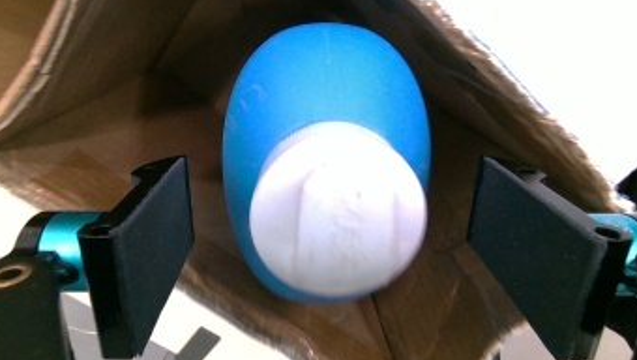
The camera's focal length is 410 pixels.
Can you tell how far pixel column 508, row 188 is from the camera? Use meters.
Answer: 0.09
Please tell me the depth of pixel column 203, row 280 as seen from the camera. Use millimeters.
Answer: 102
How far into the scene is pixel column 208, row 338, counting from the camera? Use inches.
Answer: 13
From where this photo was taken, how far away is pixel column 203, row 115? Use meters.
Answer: 0.23
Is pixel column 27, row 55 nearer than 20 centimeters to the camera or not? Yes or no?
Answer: yes
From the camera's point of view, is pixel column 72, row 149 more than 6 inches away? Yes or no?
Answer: no
